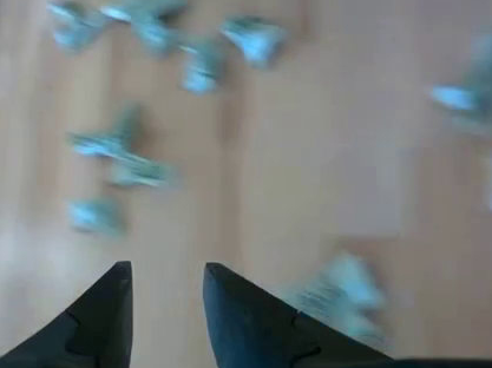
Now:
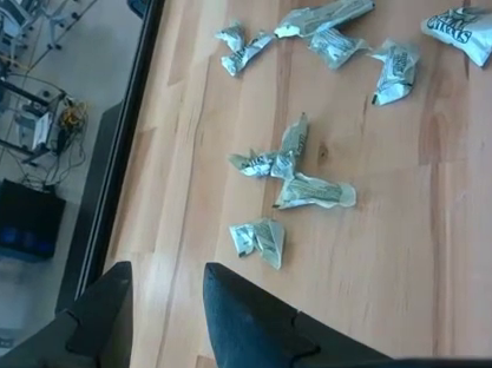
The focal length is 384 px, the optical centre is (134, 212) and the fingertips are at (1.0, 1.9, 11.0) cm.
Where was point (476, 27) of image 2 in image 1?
[259, 36]
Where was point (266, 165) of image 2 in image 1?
[100, 145]
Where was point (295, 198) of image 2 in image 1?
[127, 177]
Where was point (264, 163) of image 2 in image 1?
[99, 143]
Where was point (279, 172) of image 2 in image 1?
[112, 152]
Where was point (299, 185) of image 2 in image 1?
[130, 165]
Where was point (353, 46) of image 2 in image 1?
[171, 37]
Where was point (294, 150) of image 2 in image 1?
[125, 132]
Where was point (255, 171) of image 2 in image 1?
[91, 150]
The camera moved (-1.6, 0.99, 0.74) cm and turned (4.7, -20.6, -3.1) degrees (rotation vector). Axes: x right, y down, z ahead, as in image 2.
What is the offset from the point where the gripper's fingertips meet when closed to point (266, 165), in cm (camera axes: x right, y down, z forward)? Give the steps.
In image 1: (100, 145)
Lens distortion: small
Corrected for the turn = (100, 145) rotated by (-4.7, 20.6, 3.1) degrees = (243, 178)
Shift in x = 243 − 266 = -23 px
Pixels from centre = 243 − 134 = 109 px
Depth = (focal length × move right − pixels from centre × move ahead) ÷ shift = (384 × (-1.6) − 109 × 0.74) ÷ (-23) = (-614.4 − 80.66) ÷ (-23) = -695.06 ÷ (-23) = 30.2 cm
Right of the camera = (x − centre x) × depth ÷ focal length = (266 − 134) × 30.2 ÷ 384 = 10.4 cm
Down from the camera = (y − centre y) × depth ÷ focal length = (165 − 212) × 30.2 ÷ 384 = -3.7 cm
Offset = (right, down, depth) − fingertips = (10.4, -3.7, 30.2) − (1.0, 1.9, 11.0) = (9.4, -5.6, 19.2) cm
Between the fingers? no
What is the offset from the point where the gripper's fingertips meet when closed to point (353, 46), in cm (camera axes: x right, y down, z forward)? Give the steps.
In image 1: (171, 37)
Lens distortion: small, but the shift is too small to rely on once the turn is undone
Estimated depth ≈ 27.7 cm
Right of the camera ≈ 16.0 cm
Down from the camera ≈ -12.1 cm
Offset = (right, down, depth) − fingertips = (16.0, -12.1, 27.7) − (1.0, 1.9, 11.0) = (15.0, -14.0, 16.7) cm
Between the fingers? no
